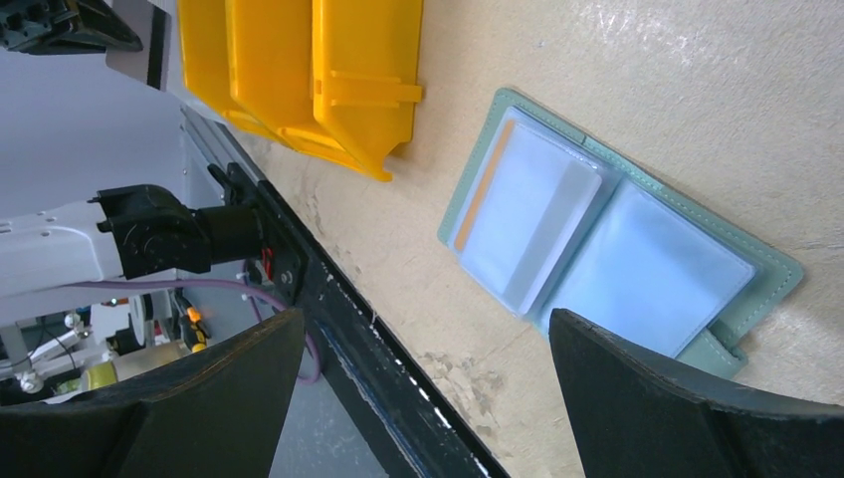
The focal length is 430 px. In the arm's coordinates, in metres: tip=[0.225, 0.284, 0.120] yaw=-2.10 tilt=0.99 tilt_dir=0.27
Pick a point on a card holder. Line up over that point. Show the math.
Card holder: pixel (572, 234)
Spot straight below the gripper: (576, 271)
Gap right in the image ≈ -0.002 m
Gap up in the image ≈ 0.019 m
Image right, in the arm's axes = (cos(yaw), sin(yaw)) = (cos(-2.10), sin(-2.10)) = (-0.505, -0.863)
Image up, in the arm's axes = (-sin(yaw), cos(yaw)) = (0.863, -0.505)
Move = gap right × image right + gap up × image up = -0.002 × (-0.505, -0.863) + 0.019 × (0.863, -0.505) = (0.017, -0.008) m
New position = tip + move = (0.225, 0.284) + (0.017, -0.008) = (0.242, 0.276) m
Distance to move = √(0.017² + (-0.008)²) = 0.019 m
Lined up to begin with (within 0.02 m)? 0.019 < 0.02, so yes
